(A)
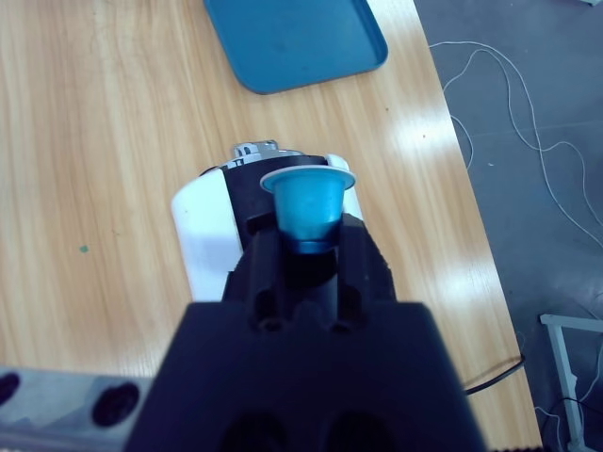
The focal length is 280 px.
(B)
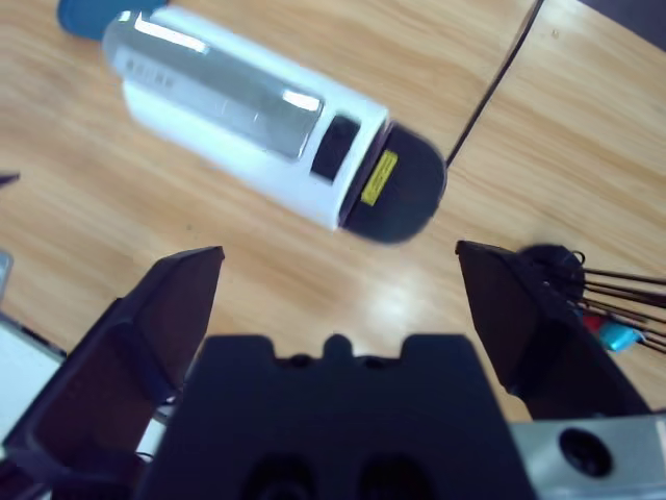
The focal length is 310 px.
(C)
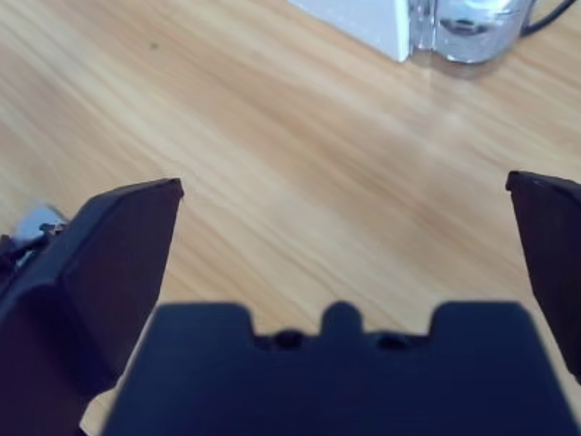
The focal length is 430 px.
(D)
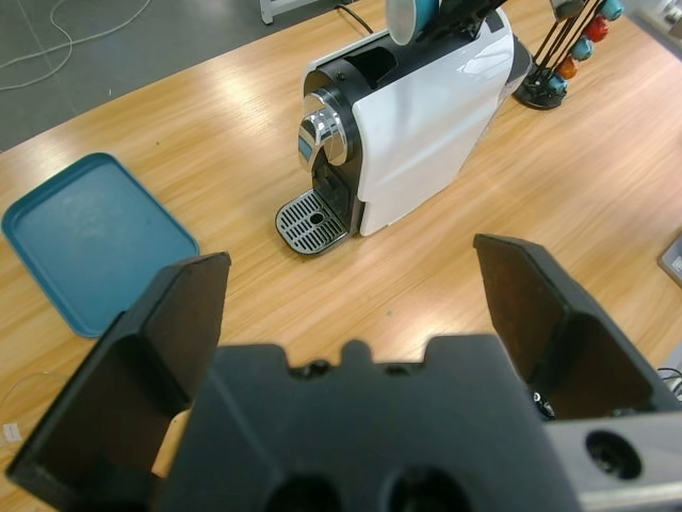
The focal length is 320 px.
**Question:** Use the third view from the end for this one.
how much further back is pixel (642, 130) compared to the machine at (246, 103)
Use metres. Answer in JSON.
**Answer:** {"estimate_m": 0.182}

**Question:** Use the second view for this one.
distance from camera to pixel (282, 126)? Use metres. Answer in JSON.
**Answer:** {"estimate_m": 0.220}

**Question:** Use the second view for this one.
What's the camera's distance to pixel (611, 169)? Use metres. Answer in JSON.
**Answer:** {"estimate_m": 0.411}

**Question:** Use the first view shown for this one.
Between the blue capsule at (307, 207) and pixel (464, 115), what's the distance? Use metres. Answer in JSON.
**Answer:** {"estimate_m": 1.763}

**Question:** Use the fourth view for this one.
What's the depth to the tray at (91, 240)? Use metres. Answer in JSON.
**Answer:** {"estimate_m": 0.412}

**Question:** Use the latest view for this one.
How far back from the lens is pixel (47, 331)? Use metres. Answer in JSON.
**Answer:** {"estimate_m": 0.372}

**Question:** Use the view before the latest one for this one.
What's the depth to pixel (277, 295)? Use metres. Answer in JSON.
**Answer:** {"estimate_m": 0.334}

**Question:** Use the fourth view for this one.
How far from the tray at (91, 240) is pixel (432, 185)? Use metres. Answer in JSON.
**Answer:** {"estimate_m": 0.459}

